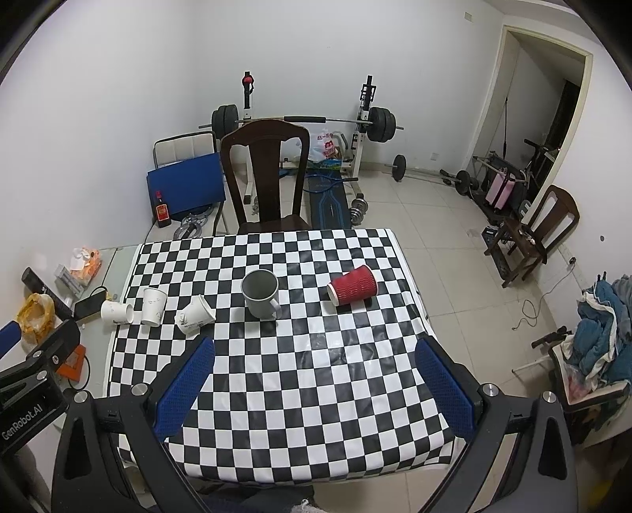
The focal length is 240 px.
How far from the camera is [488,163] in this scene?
2184 mm

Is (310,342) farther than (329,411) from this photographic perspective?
Yes

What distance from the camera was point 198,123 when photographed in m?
1.776

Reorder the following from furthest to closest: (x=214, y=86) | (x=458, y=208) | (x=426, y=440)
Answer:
(x=458, y=208) > (x=214, y=86) > (x=426, y=440)

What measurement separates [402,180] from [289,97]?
154.1 cm

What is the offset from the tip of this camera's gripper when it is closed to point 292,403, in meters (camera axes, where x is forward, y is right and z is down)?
(0.342, -0.051, 0.260)

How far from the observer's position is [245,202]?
2.061 meters

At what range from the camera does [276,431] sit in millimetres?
427

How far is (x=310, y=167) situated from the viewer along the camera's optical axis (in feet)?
6.725

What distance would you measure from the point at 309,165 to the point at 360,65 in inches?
43.75

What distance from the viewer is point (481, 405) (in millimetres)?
58

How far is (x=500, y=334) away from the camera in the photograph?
1.388m

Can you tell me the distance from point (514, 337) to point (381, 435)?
1700mm

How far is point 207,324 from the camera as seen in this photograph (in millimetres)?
571

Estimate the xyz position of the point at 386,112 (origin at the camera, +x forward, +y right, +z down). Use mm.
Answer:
(1702, 605, -1326)

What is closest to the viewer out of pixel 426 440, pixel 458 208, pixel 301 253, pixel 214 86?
pixel 426 440

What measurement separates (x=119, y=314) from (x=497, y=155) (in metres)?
3.595

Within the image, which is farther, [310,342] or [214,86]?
[214,86]

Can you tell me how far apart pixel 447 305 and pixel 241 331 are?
147.6cm

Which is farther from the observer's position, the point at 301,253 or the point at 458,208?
the point at 458,208

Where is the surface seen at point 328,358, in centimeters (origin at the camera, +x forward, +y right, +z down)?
(54.3, 3.2, 21.4)

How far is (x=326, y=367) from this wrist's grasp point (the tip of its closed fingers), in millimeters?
446

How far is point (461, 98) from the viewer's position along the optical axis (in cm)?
182.5

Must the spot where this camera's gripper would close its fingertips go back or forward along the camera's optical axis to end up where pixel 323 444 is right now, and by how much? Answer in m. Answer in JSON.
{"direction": "forward", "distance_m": 0.286}

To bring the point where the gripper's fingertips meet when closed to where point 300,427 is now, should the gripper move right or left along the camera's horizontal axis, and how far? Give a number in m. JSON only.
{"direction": "left", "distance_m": 0.032}

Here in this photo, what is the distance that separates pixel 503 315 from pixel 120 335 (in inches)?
90.65

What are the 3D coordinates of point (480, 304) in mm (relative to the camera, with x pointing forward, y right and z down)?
(1547, 1279, 286)
